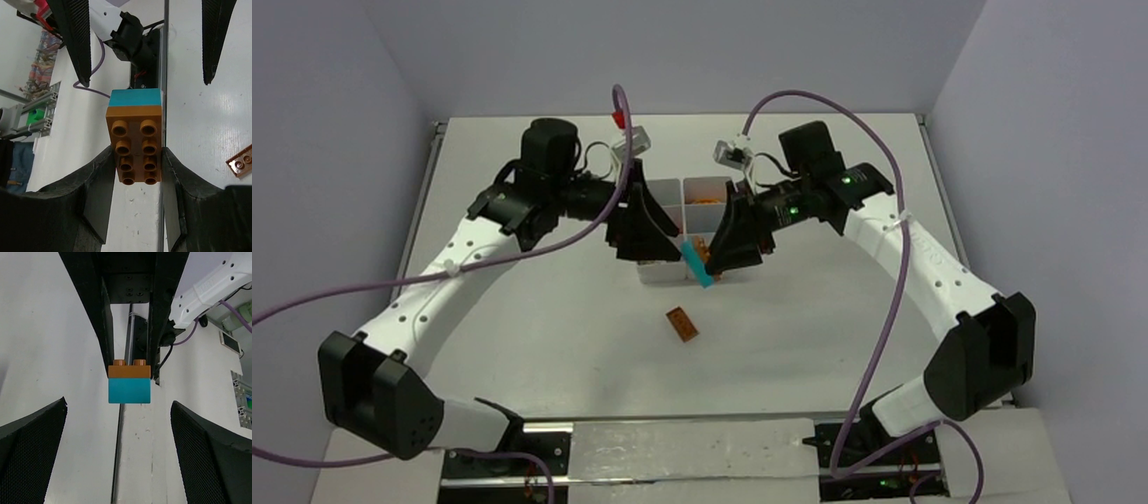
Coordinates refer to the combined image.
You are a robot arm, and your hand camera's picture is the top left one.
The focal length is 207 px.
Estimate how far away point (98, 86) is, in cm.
69.8
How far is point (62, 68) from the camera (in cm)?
90.8
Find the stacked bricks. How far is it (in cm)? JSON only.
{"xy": [134, 137], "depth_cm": 12.4}
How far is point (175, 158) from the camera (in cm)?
11.6
